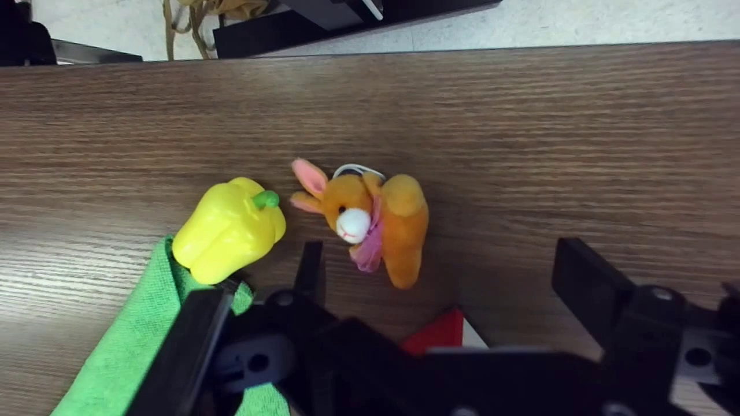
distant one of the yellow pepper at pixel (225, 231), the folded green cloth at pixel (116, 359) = the folded green cloth
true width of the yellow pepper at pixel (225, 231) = 0.05 metres
